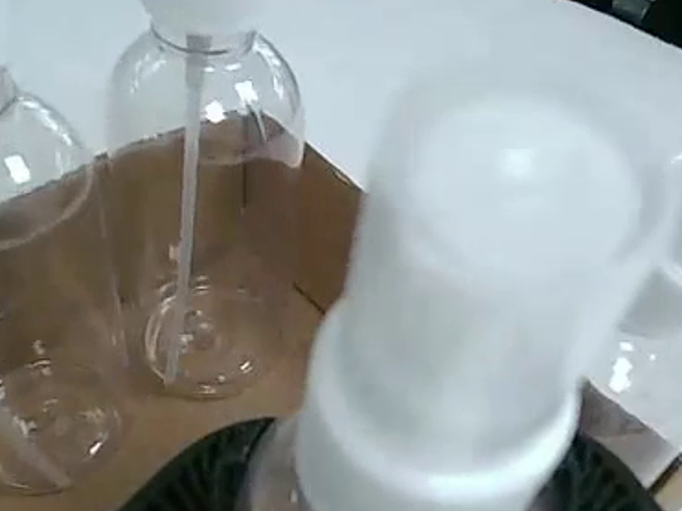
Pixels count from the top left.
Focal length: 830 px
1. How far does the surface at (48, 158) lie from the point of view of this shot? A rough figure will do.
around 14 cm
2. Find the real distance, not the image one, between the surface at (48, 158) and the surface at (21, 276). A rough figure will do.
around 2 cm
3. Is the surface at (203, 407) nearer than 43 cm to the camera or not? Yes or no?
yes
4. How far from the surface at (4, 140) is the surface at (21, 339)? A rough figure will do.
around 5 cm
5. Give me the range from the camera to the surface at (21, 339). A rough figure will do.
around 16 cm
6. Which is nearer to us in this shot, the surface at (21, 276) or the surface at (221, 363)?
the surface at (21, 276)
